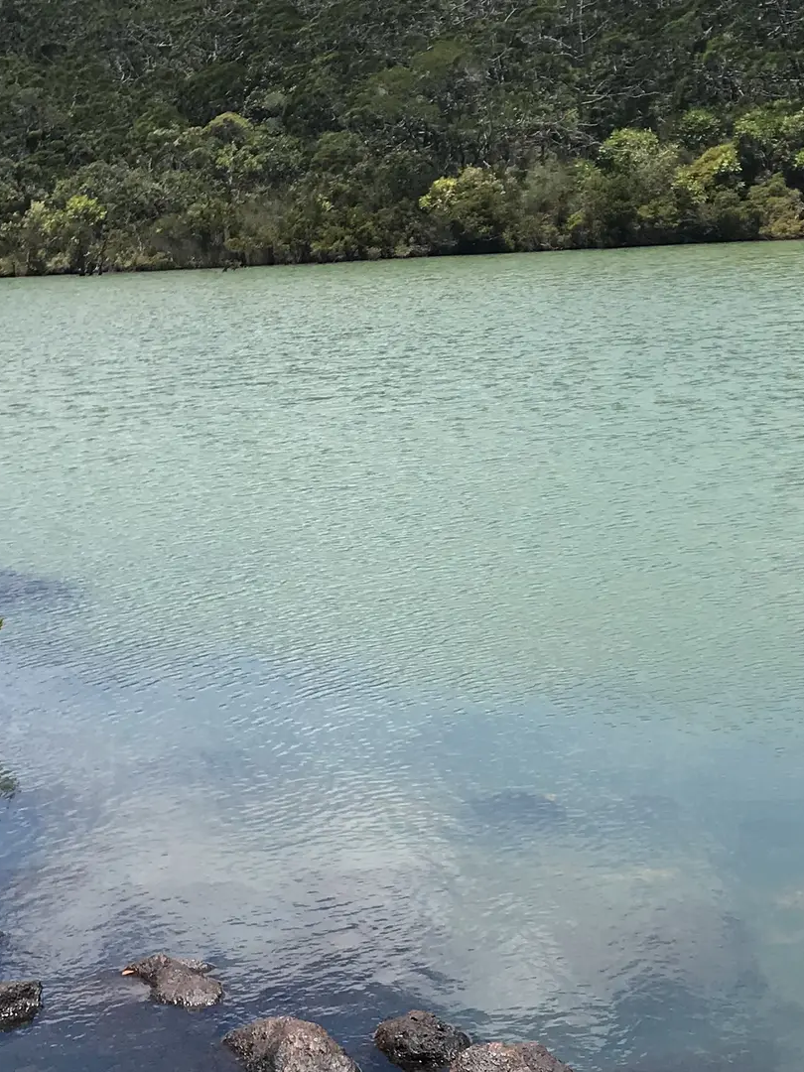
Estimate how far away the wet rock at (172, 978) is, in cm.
546.9
